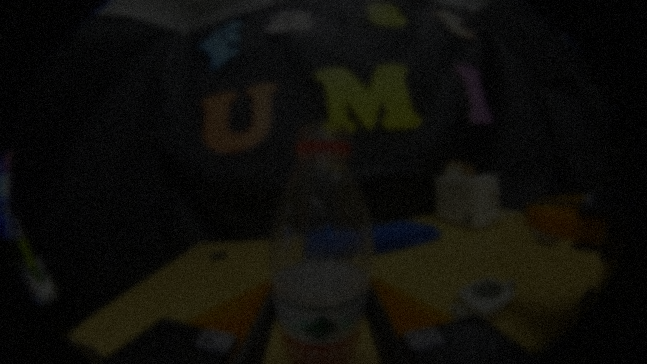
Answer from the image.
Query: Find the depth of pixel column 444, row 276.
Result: About 10.8 inches
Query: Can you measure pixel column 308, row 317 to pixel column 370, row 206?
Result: About 23.4 inches
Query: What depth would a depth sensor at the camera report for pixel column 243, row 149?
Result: About 25.5 inches
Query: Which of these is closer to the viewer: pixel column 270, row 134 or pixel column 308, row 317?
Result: Pixel column 308, row 317
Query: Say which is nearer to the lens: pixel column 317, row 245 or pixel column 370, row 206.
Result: Pixel column 317, row 245
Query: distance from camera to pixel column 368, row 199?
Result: About 25.6 inches
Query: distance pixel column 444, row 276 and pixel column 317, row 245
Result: About 12.1 inches
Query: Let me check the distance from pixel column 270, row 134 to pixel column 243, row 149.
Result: About 4.1 inches
